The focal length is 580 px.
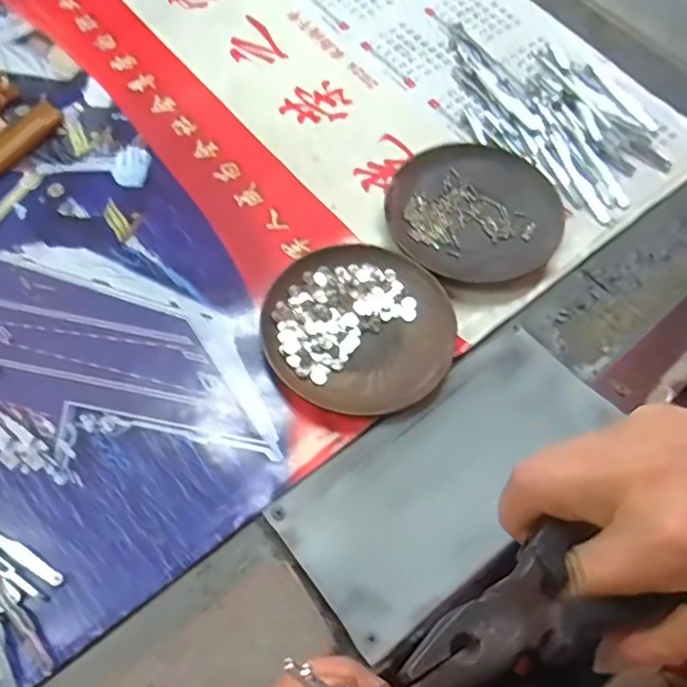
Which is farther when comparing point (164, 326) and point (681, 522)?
point (164, 326)

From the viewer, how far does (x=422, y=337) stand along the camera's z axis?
359mm

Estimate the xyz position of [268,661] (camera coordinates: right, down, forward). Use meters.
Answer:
(-0.035, 0.146, 0.252)

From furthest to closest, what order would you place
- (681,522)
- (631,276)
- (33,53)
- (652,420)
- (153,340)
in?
(33,53) > (631,276) > (153,340) > (652,420) > (681,522)

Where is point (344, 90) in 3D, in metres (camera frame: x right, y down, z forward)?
(0.000, -0.196, 0.473)

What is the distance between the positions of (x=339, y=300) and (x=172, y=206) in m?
0.142

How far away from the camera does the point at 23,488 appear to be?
0.307m

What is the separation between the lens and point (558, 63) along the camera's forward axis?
490 millimetres

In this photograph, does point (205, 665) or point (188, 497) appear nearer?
point (205, 665)

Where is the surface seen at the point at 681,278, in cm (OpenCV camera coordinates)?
(22.6, -4.2, 40.6)

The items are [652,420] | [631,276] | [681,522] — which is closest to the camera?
[681,522]

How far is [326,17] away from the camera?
513 millimetres

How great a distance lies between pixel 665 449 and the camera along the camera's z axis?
0.221 m

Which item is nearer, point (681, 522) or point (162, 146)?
point (681, 522)

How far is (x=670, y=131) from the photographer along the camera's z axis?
0.472 m

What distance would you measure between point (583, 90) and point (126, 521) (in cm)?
45.2

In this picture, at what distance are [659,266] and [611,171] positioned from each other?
0.079 meters

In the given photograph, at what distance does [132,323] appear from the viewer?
361mm

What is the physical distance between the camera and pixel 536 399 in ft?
1.122

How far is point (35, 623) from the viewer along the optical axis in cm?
27.3

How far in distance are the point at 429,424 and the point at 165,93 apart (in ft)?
1.080

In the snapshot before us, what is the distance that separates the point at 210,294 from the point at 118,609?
7.60 inches

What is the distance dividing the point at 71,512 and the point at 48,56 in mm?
366
